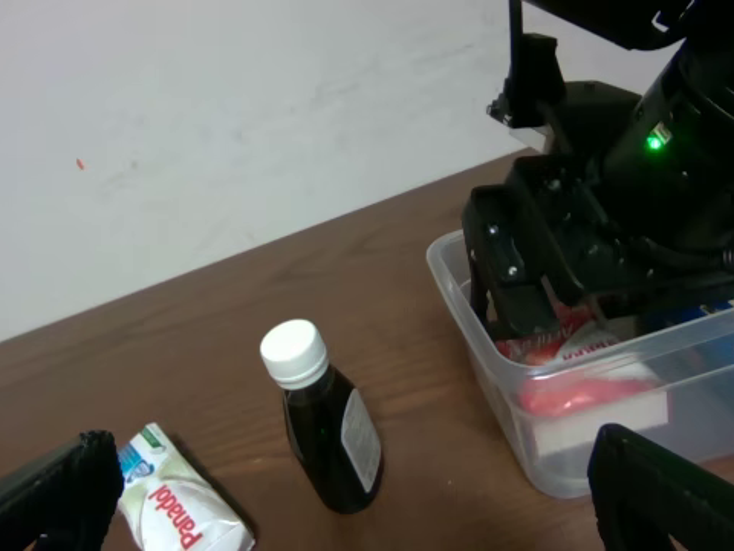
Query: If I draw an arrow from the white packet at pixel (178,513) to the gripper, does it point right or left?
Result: Right.
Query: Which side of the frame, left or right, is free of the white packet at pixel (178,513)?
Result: Right.
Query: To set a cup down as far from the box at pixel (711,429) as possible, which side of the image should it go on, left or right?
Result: Left.
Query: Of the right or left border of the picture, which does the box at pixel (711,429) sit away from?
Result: Left.
